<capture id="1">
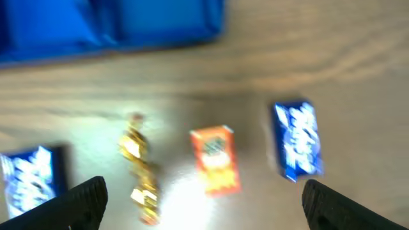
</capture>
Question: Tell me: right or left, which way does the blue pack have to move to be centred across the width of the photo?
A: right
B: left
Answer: B

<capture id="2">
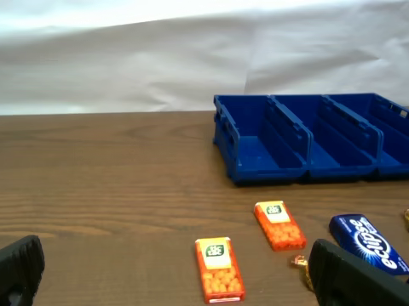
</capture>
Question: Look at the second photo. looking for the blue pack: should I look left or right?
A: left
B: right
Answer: B

